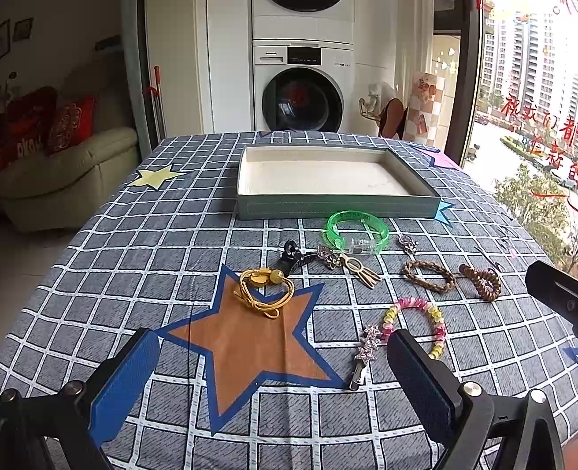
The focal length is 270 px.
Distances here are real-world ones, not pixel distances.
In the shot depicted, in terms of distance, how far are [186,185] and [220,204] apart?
3.97 inches

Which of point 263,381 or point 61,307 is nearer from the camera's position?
point 263,381

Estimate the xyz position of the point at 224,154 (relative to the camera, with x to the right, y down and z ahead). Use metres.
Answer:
(-0.135, -0.171, 0.547)

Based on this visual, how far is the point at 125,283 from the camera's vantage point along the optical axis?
0.247 m

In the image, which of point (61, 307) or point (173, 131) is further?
point (173, 131)

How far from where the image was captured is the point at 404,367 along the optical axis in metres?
0.087

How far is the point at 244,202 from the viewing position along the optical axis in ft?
1.081

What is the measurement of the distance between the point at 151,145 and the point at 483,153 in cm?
200.4

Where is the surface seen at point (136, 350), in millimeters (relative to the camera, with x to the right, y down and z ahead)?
(-56, 42, 82)

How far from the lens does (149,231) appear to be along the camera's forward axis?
323 mm

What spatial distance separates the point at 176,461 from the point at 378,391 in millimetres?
152

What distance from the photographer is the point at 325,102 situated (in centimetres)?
136.0

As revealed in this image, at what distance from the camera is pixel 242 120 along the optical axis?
1.572 m

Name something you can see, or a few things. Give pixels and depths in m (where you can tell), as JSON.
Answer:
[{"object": "brown coil tie", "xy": [483, 281]}, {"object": "key charm", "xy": [350, 261], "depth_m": 0.287}, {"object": "black clip", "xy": [289, 259], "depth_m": 0.275}, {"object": "pink-yellow bead bracelet", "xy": [416, 321]}, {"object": "green bangle", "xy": [357, 226]}, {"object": "grey checked cloth", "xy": [180, 259], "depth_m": 0.281}]

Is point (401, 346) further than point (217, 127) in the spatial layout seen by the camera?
No

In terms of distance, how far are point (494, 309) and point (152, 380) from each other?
33.9 centimetres

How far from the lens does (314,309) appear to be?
23.4 cm

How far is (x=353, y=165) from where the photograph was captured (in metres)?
0.502
